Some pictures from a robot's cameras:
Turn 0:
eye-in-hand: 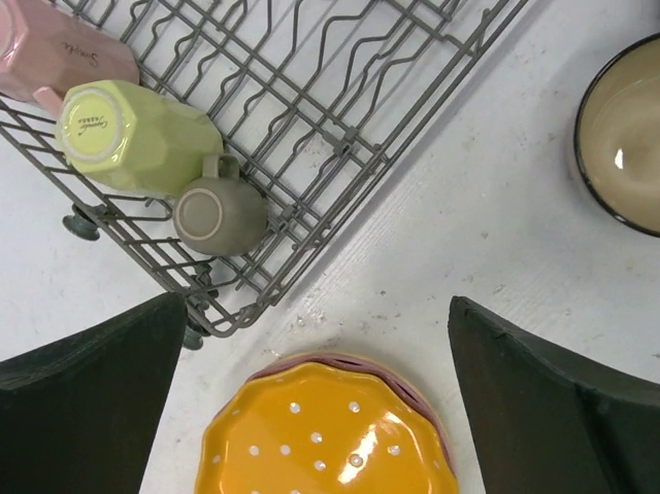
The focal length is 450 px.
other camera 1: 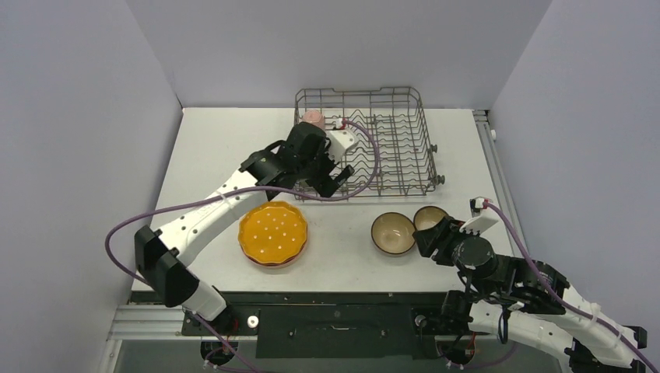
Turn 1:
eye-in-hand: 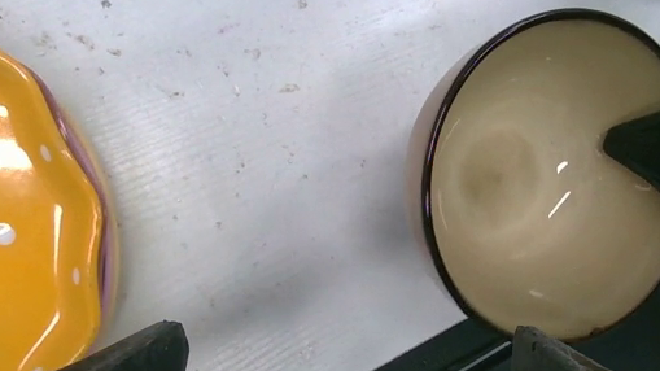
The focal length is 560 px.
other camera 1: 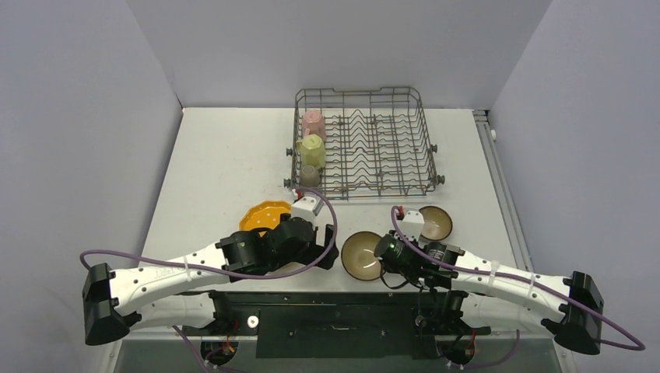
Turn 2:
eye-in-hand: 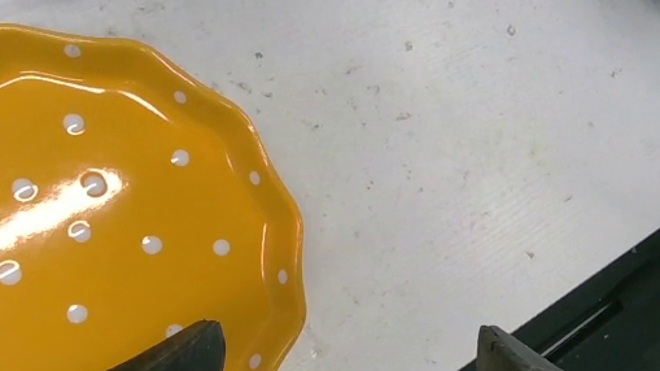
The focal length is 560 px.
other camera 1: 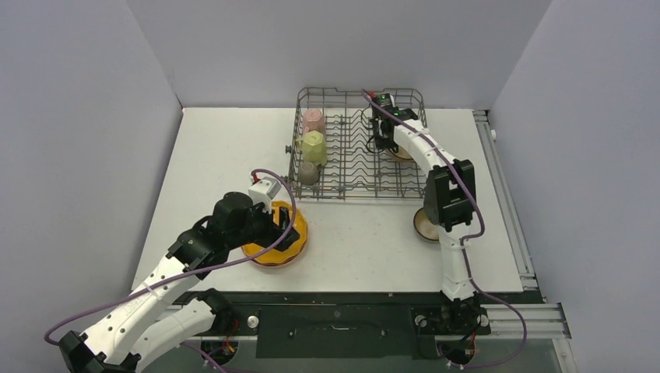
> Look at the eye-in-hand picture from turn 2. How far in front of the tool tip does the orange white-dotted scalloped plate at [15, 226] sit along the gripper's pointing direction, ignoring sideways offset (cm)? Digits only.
7.4
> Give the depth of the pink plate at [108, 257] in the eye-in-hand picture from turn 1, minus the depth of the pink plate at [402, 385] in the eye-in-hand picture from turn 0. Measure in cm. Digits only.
-10.8
